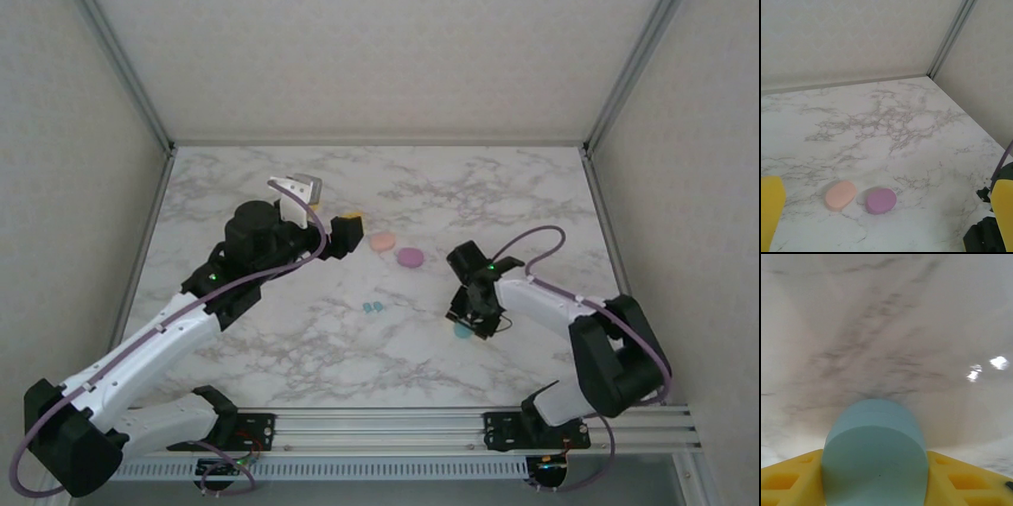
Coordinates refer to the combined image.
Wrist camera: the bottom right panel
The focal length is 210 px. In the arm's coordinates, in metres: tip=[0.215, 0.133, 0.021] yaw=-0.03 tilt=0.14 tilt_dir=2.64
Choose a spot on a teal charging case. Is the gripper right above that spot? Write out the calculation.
Teal charging case: at (873, 461)
Where the gripper would land: (876, 458)
Offset right in the image ~ 0.001 m
Offset up in the image ~ 0.012 m
Image right, in the arm's axes = (cos(yaw), sin(yaw)) = (cos(-0.03), sin(-0.03)) = (1.000, -0.030)
Image up, in the arm's axes = (-sin(yaw), cos(yaw)) = (0.030, 1.000)
Move = offset right * image right + offset up * image up = 0.001 * (1.000, -0.030) + 0.012 * (0.030, 1.000) = (0.001, 0.012) m
New position = tip + move = (0.215, 0.133) + (0.001, 0.012) = (0.216, 0.145) m
Distance to move = sqrt(0.001**2 + 0.012**2) = 0.012 m
Lined up (within 0.02 m)? 0.012 < 0.02, so yes
